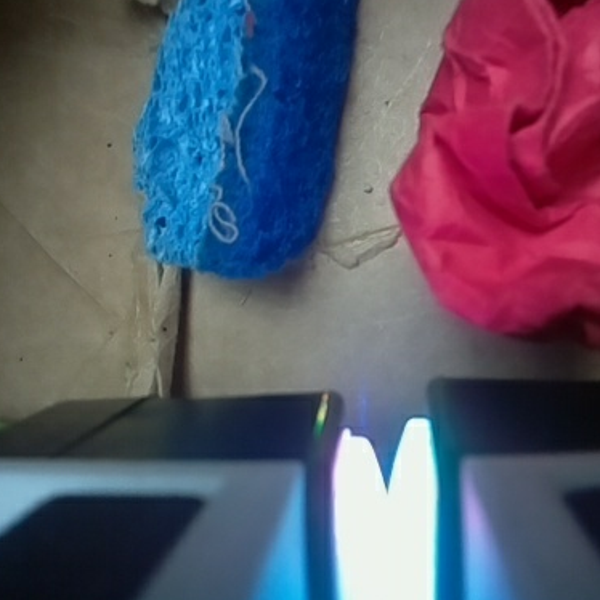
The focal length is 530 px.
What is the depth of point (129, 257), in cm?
9.9
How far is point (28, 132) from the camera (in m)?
0.10
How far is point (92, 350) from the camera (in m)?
0.10
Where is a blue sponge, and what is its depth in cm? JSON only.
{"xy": [236, 133], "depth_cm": 7.4}
